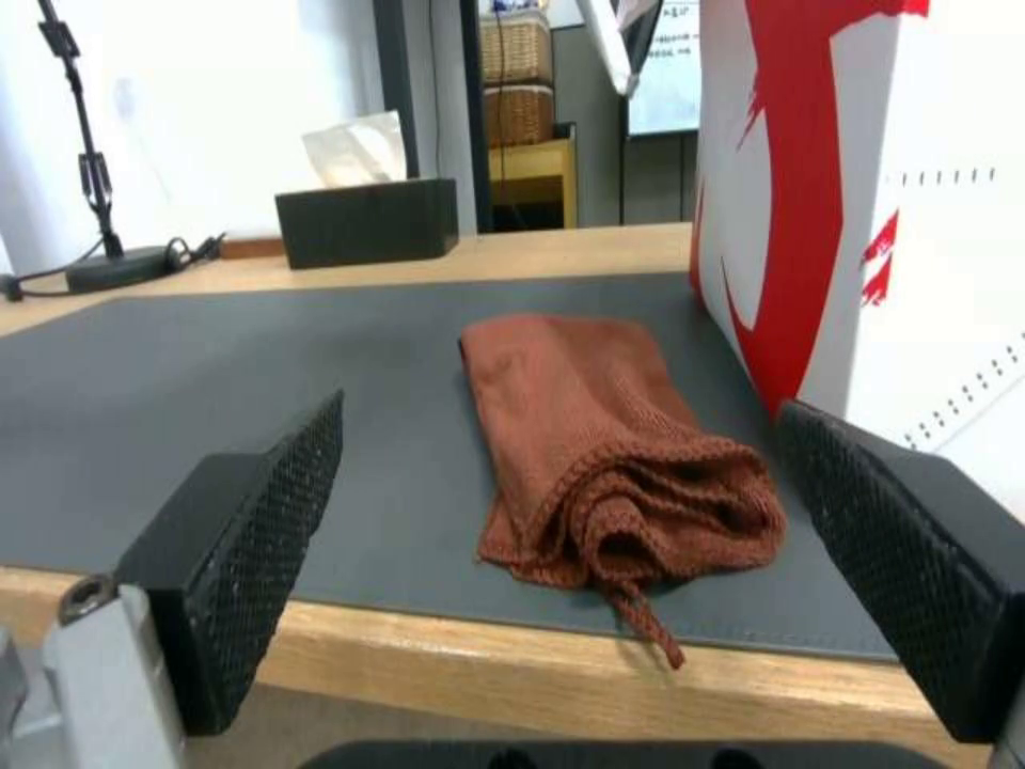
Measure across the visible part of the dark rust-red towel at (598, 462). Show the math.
True size ≈ 15.1 cm
Endpoints: (473, 391), (771, 560)
Size in pixels = sqrt((771 - 473)^2 + (560 - 391)^2) = 343 px
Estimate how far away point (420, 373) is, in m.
0.366
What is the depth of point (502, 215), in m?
2.122
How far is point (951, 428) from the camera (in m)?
0.173
